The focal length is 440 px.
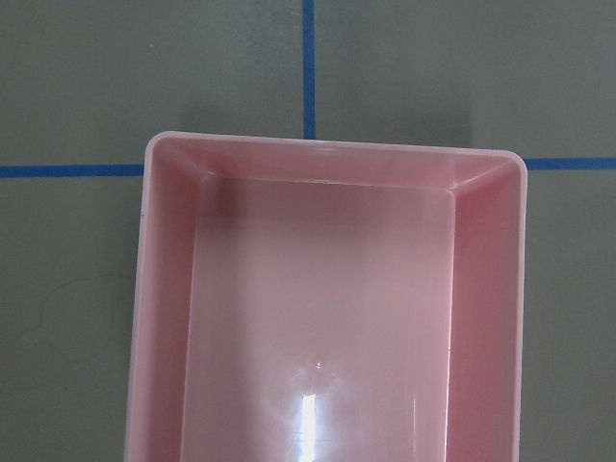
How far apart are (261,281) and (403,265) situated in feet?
0.405

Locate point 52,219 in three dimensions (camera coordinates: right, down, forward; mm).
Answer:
(-221, -8, 383)

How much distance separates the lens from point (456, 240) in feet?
1.256

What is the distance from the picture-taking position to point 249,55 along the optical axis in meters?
0.391

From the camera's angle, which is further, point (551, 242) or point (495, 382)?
point (551, 242)

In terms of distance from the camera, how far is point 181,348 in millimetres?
363

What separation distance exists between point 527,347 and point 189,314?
0.961 ft

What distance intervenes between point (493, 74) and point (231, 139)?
0.827ft

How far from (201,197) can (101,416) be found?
0.669 feet

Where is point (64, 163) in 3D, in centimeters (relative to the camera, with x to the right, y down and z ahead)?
(-21.2, -5.8, 38.5)

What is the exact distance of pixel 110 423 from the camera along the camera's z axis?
37.6 centimetres

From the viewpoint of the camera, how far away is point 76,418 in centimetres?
37.6

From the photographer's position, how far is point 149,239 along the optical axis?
0.290m

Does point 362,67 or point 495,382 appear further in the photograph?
point 362,67

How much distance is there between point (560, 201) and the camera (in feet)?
1.282

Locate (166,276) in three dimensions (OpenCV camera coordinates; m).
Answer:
(-0.104, 0.034, 0.322)

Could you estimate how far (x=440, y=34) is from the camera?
395 millimetres

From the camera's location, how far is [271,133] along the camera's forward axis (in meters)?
0.389

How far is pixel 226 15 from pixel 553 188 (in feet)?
1.069

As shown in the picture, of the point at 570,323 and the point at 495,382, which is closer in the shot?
the point at 495,382

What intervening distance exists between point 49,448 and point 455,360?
0.351 metres
